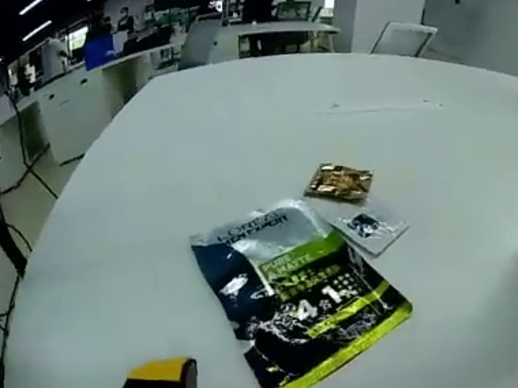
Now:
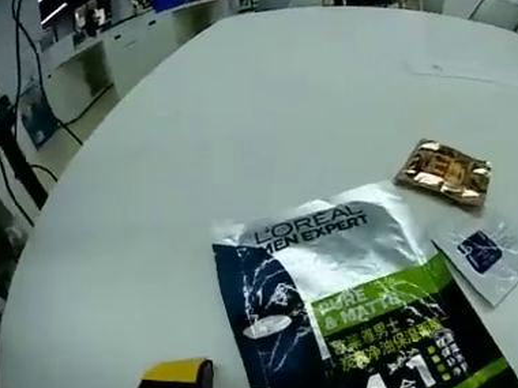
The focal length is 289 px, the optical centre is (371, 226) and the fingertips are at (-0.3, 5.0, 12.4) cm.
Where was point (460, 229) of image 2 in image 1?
[348, 214]
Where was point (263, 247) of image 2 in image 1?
[224, 242]
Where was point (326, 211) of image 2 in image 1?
[260, 217]
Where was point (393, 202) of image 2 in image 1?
[303, 206]
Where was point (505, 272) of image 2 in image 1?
[382, 235]
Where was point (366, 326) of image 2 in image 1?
[293, 274]
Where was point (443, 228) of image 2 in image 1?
[337, 215]
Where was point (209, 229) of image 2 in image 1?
[184, 239]
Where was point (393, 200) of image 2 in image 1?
[303, 205]
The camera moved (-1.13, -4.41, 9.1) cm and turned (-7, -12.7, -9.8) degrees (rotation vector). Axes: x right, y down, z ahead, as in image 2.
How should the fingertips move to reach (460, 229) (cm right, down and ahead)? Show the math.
In image 1: (348, 214)
Lens distortion: small
Corrected for the turn = (348, 214) rotated by (7, 12.7, 9.8) degrees = (418, 180)
Disparity in y = 180 - 229 = -49 px
Pixels from centre = 180 - 226 = -46 px
Depth = (focal length × move down - pixels from centre × move ahead) / disparity = (289 × (-4.41) - (-46) × 9.1) / (-49) = (-1274.49 - (-418.6)) / (-49) = -855.89 / (-49) = 17.5 cm
Right of the camera = (x - centre x) × depth / focal length = (460 - 371) × 17.5 / 289 = 5.4 cm
Down from the camera = (y - centre y) × depth / focal length = (229 - 226) × 17.5 / 289 = 0.2 cm
From the fingertips = (right, down, depth) - fingertips = (5.4, 0.2, 17.5) - (-0.3, 5.0, 12.4) = (5.7, -4.8, 5.1) cm
Would closing now pinch that exact spot? no
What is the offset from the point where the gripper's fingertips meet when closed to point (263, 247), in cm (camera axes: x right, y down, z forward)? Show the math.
In image 1: (224, 242)
Lens distortion: noticeable, but triangulation still works here
Corrected for the turn = (224, 242) rotated by (7, 12.7, 9.8) degrees = (299, 189)
Disparity in y = 189 - 247 = -58 px
Pixels from centre = 189 - 226 = -37 px
Depth = (focal length × move down - pixels from centre × move ahead) / disparity = (289 × (-4.41) - (-37) × 9.1) / (-58) = (-1274.49 - (-336.7)) / (-58) = -937.79 / (-58) = 16.2 cm
Right of the camera ≈ -6.3 cm
Down from the camera ≈ 1.2 cm
From the fingertips = (right, down, depth) - fingertips = (-6.3, 1.2, 16.2) - (-0.3, 5.0, 12.4) = (-6.0, -3.8, 3.8) cm
Would closing now pinch that exact spot? no
